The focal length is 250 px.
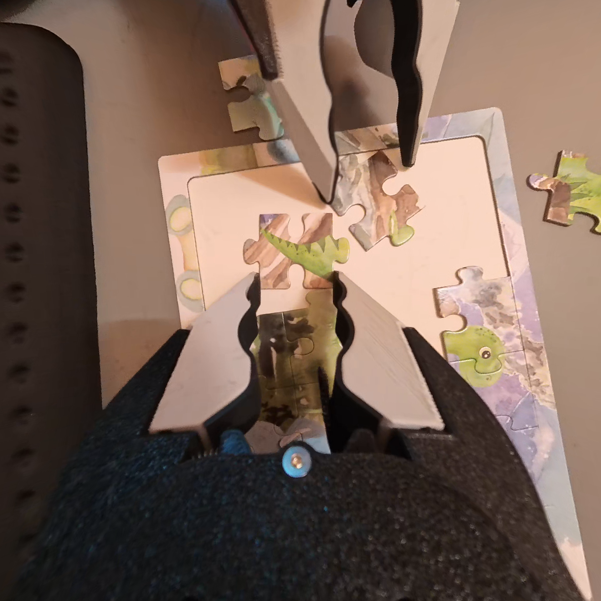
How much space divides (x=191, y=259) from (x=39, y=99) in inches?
4.64

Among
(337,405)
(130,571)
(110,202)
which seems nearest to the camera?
(130,571)

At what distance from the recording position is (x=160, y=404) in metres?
0.067

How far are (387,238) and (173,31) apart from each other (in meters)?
0.189

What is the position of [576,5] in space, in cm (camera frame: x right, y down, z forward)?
(17.7, -18.9, 16.2)

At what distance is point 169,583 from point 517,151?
0.240 m

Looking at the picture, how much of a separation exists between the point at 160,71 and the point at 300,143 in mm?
118

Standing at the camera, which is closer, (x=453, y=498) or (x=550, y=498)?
(x=453, y=498)

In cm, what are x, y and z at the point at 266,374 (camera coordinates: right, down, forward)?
(-2.0, 4.5, 15.3)

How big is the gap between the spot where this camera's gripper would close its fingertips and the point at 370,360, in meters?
0.084

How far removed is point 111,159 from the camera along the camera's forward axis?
15.7 centimetres

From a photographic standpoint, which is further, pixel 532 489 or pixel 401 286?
pixel 401 286

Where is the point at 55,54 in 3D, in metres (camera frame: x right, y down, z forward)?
(-0.141, -0.141, 0.145)

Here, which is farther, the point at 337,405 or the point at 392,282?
the point at 392,282

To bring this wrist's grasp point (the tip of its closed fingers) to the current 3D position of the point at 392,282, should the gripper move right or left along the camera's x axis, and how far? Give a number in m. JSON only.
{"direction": "right", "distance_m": 0.058}

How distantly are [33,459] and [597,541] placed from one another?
32.1 centimetres

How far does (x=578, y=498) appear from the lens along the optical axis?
15.0 cm

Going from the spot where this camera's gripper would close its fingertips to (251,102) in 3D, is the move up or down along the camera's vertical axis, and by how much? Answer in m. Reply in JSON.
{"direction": "up", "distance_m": 0.110}

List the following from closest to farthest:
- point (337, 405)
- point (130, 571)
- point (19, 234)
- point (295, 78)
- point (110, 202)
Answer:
point (130, 571) → point (337, 405) → point (295, 78) → point (19, 234) → point (110, 202)

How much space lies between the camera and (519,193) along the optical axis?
0.158 meters

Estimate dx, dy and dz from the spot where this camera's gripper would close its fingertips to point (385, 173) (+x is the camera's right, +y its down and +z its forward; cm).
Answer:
(5.4, -6.4, 0.6)

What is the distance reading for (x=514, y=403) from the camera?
15.2 cm

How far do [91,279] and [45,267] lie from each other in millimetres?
21

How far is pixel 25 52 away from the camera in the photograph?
0.458 feet

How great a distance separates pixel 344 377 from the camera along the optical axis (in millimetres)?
74

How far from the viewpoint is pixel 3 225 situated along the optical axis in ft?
0.438

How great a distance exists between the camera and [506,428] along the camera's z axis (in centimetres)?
15.2
